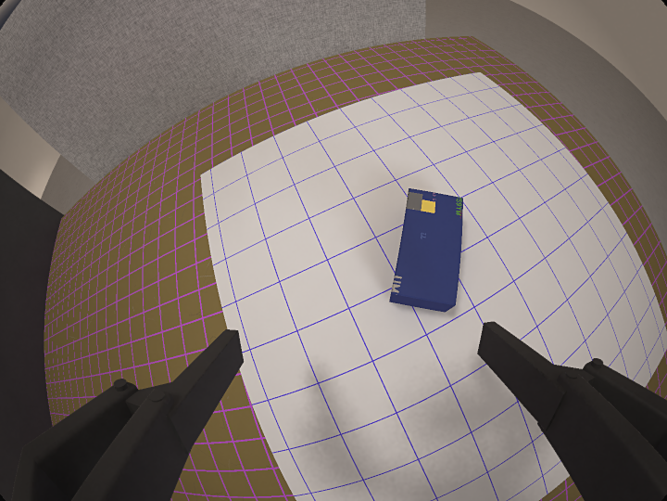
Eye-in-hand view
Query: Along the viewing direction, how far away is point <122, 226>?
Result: 25.4 cm
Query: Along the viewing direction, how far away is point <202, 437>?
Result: 14.8 cm
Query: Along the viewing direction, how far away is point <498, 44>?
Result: 142.0 cm
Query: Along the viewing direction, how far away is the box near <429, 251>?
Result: 14.9 cm
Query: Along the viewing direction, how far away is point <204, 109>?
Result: 31.6 cm
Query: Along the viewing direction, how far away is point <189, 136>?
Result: 29.2 cm
